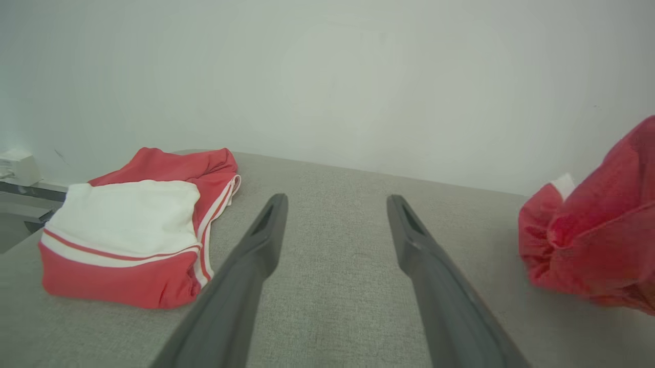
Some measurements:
In this image, the depth of the spot at (x=492, y=285) is roughly 254 millimeters.
From the viewpoint of this photo, the spot at (x=353, y=47) is 541 millimeters away.
Measured from the camera, the spot at (x=433, y=175) is 673 millimeters away.
A straight line from the spot at (x=353, y=47) to the spot at (x=145, y=36) would be 477 millimeters long.
From the viewpoint of this photo, the spot at (x=579, y=353) is 204 millimeters away.
Measured in 3D, the distance from the spot at (x=409, y=221) to the spot at (x=433, y=175) is 639 millimeters.
From the viewpoint of this photo, the spot at (x=409, y=221) is 91 millimeters away.
The depth of the spot at (x=145, y=36) is 543 millimeters.
